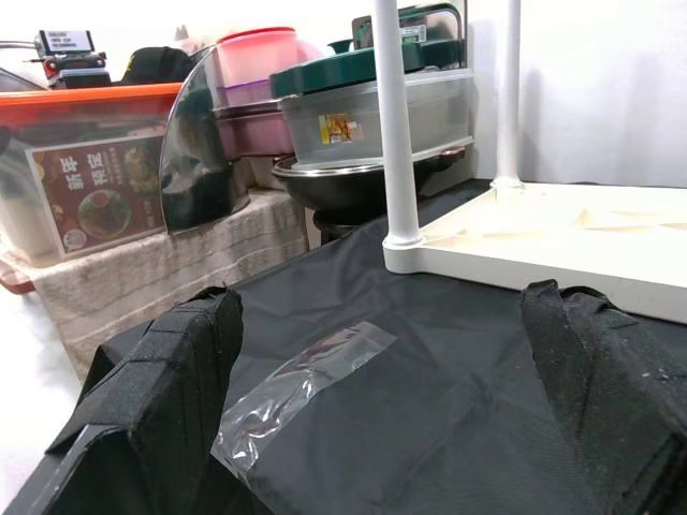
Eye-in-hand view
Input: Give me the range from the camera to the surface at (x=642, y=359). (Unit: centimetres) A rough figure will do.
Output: Looks like 7 centimetres.
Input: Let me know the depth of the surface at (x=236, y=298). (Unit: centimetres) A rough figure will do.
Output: I'd estimate 10 centimetres.
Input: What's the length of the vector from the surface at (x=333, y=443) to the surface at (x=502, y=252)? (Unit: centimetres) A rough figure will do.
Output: Looks like 30 centimetres.
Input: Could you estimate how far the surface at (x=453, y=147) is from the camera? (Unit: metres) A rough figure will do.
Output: It's about 0.83 metres away.
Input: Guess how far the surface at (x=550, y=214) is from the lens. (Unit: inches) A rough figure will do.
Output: Its depth is about 24 inches.
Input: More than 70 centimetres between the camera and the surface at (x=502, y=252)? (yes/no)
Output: No
